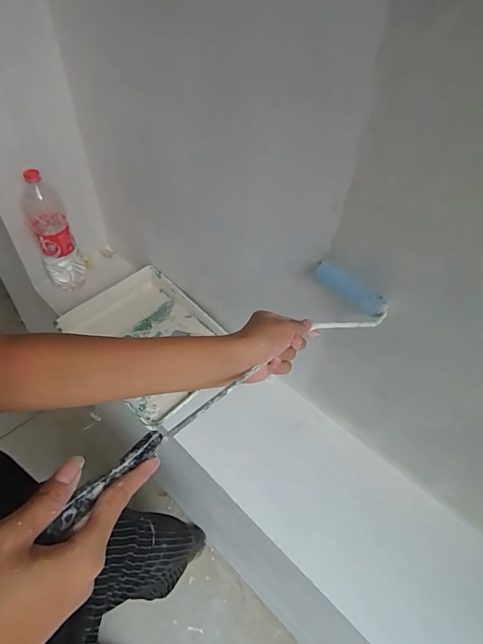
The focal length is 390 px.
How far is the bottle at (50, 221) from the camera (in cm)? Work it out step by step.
Opposite edges: (28, 168), (74, 288)
Real span ≈ 30.8 cm
Apparent span = sqrt((74 - 28)^2 + (288 - 168)^2) = 129 px
Distance from the camera = focal length * real span / apparent span = 390 * 30.8 / 129 = 93.1 cm
